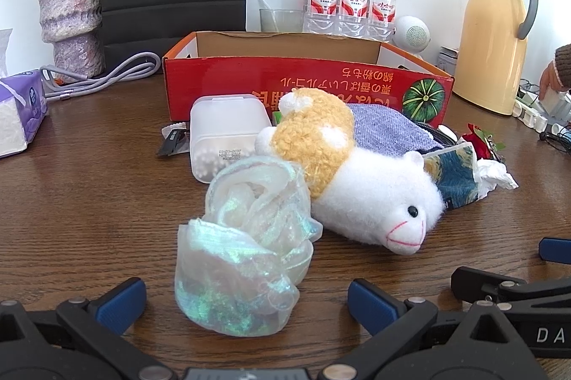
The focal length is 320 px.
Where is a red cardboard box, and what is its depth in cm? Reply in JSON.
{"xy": [208, 63], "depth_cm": 28.6}
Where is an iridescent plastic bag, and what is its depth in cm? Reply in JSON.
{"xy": [244, 257], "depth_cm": 11.3}
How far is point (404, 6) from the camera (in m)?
0.518
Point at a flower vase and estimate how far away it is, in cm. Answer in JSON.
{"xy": [70, 6], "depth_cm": 40.5}
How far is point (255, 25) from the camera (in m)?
0.554
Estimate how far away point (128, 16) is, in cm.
43.9
